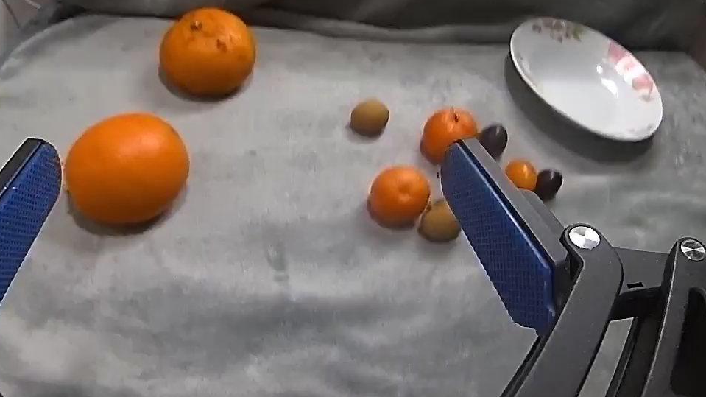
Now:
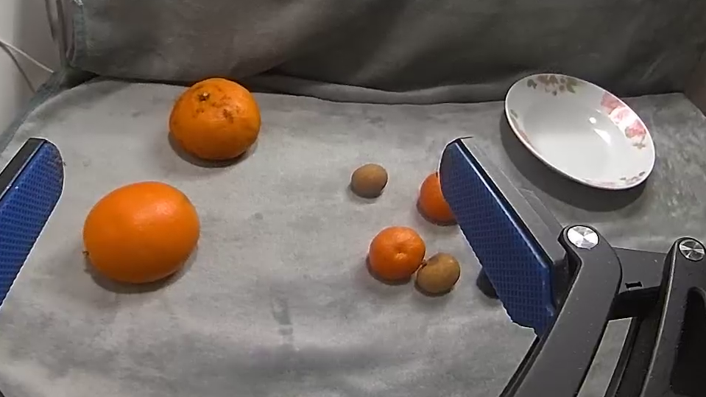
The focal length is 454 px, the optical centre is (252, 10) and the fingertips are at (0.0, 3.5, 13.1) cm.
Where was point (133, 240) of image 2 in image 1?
[118, 176]
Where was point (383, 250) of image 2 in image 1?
[386, 191]
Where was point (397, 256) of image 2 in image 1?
[400, 197]
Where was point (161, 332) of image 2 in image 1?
[146, 278]
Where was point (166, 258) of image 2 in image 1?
[153, 196]
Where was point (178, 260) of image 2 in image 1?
[166, 199]
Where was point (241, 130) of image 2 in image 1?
[235, 61]
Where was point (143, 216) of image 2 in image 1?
[128, 150]
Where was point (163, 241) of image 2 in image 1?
[150, 177]
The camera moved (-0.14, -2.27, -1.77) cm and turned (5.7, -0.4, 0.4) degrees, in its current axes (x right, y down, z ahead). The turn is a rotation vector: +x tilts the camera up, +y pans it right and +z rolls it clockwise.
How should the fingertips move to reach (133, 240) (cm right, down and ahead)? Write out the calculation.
In image 1: (118, 176)
Lens distortion: too large to triangulate
Estimated depth ≈ 23.1 cm
Right of the camera ≈ -6.8 cm
Down from the camera ≈ 13.3 cm
Offset = (right, down, depth) − fingertips = (-6.8, 13.3, 23.1) − (0.0, 3.5, 13.1) = (-6.8, 9.8, 10.0) cm
Would the fingertips close on that exact spot? no
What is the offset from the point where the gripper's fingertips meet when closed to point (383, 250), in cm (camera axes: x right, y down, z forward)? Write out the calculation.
In image 1: (386, 191)
Lens distortion: too large to triangulate
Estimated depth ≈ 25.1 cm
Right of the camera ≈ 8.4 cm
Down from the camera ≈ 15.3 cm
Offset = (right, down, depth) − fingertips = (8.4, 15.3, 25.1) − (0.0, 3.5, 13.1) = (8.4, 11.8, 12.0) cm
Would the fingertips close on that exact spot? no
